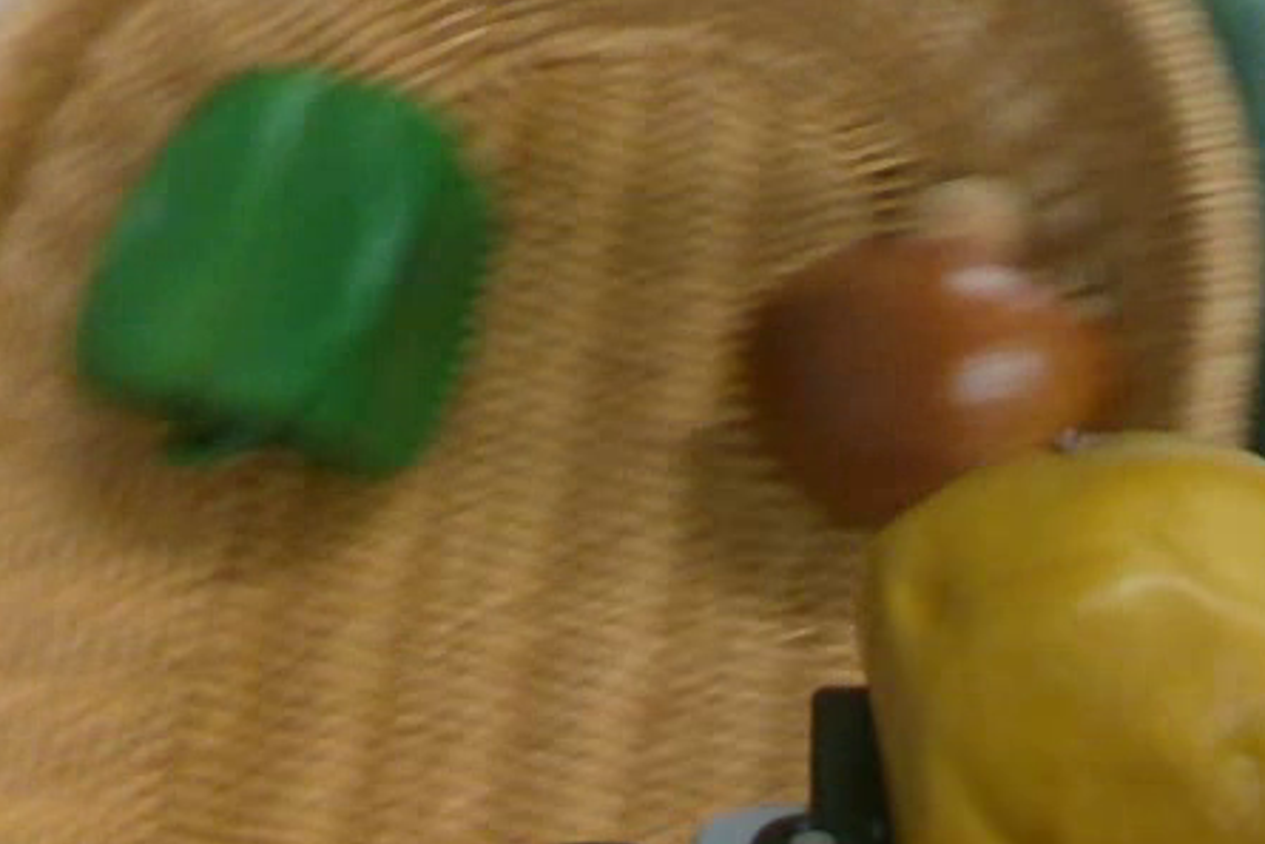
Jaw opening for the green pepper (cm)? Roughly is fine. Spell it out. -> seven centimetres
